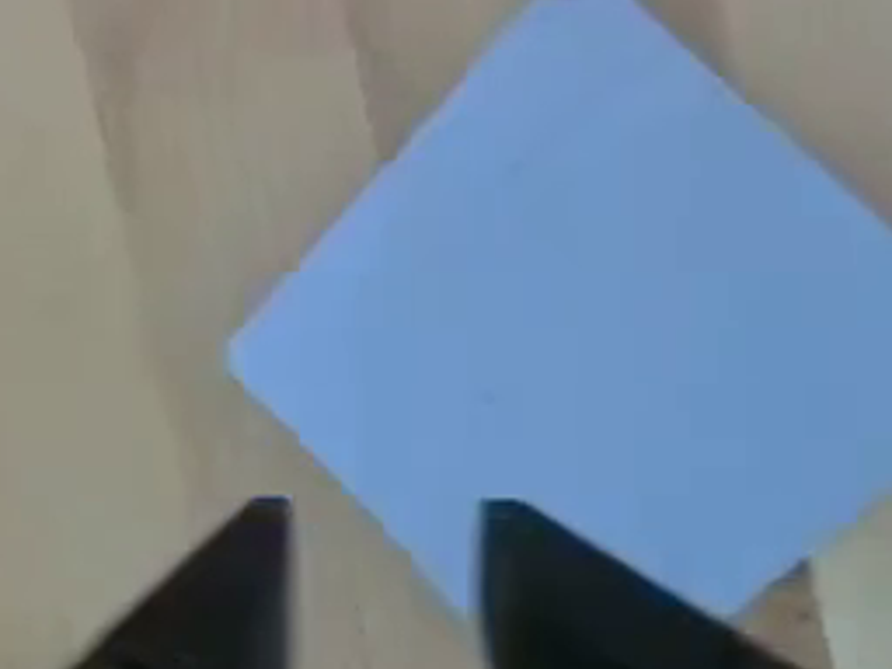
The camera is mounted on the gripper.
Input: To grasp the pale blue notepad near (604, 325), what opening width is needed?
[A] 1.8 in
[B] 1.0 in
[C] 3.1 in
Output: C
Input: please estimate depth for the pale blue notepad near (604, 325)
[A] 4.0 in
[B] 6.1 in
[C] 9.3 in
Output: B
